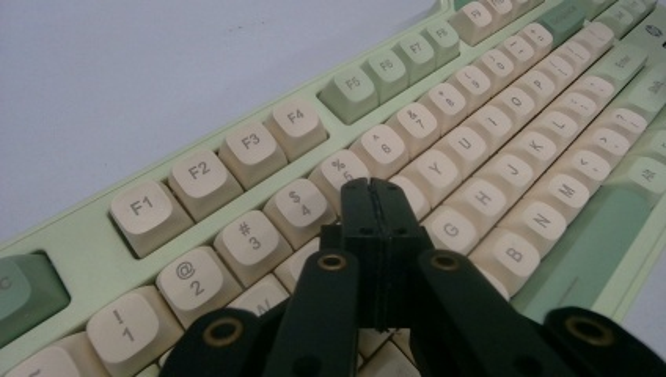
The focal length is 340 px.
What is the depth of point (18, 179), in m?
0.143
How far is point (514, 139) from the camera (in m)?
0.141
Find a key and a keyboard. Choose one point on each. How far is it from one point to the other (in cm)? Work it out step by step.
Key: at (148, 215), depth ≈ 9.9 cm
Keyboard: at (495, 110), depth ≈ 14.2 cm
Difference across the image ≈ 12.8 cm
Depth difference = 14.2 − 9.9 = 4.3 cm
Distance = √(difference across the image² + depth difference²) = √(12.8² + 4.3²) = 13.5 cm
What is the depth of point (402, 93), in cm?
14.6
